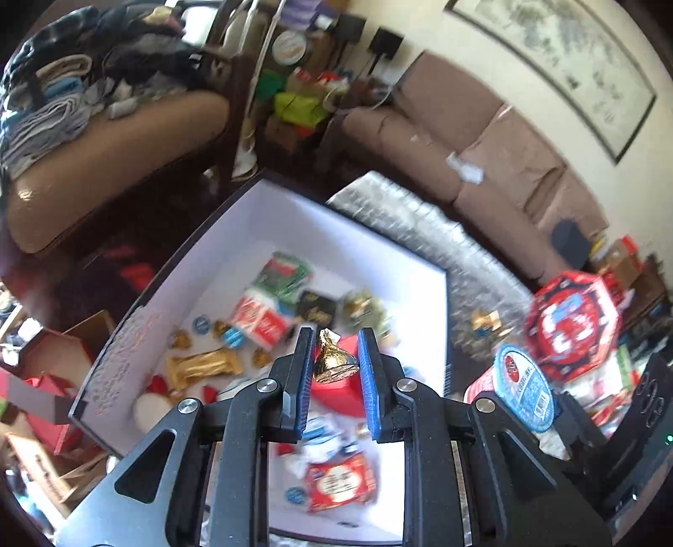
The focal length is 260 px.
I'd like to know the distance between pixel (440,117) and the gold bell-shaped chocolate at (332,358).
A. 1150 millimeters B. 1630 millimeters
B.
i need the depth for the gold bell-shaped chocolate at (332,358)
A. 72 millimeters B. 116 millimeters
B.
Estimate the distance from the camera to pixel (379,386).
A. 38 millimeters B. 160 millimeters C. 78 millimeters D. 18 millimeters
C.
